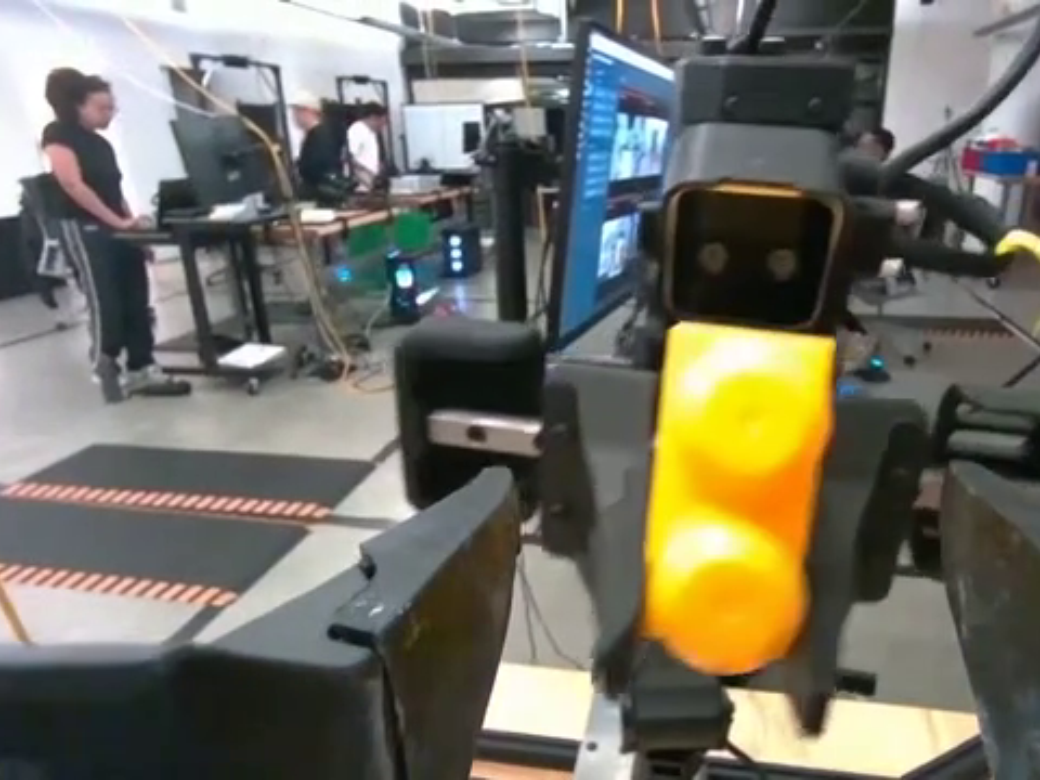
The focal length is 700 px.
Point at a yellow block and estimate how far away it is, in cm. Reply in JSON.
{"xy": [744, 436], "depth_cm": 12.2}
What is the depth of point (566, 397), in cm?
18.2
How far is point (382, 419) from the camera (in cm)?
349.4
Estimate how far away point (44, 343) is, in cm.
461.8
